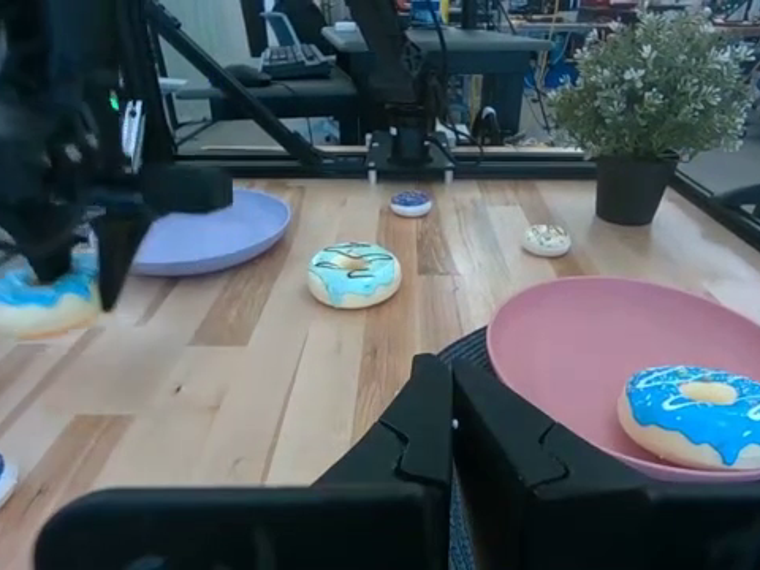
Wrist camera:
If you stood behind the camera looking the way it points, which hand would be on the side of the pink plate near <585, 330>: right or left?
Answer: Right.
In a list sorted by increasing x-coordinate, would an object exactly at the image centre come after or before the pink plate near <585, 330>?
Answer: Before.
